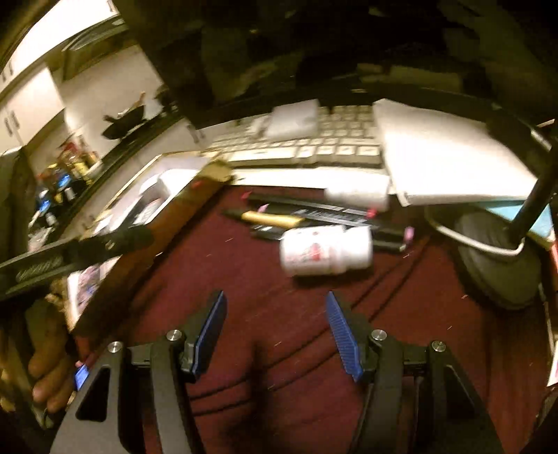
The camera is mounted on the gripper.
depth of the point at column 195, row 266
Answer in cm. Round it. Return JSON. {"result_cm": 21}
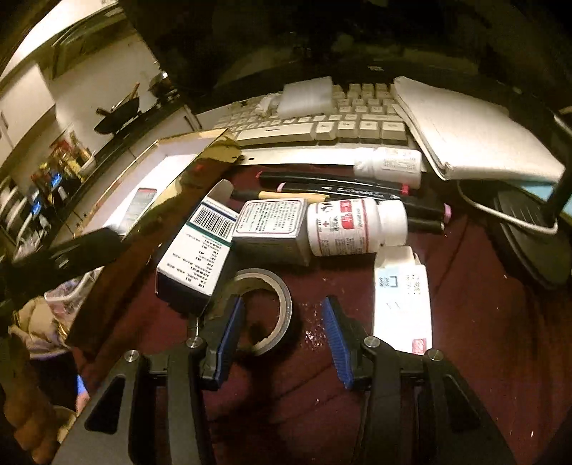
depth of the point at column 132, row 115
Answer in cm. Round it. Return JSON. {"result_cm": 87}
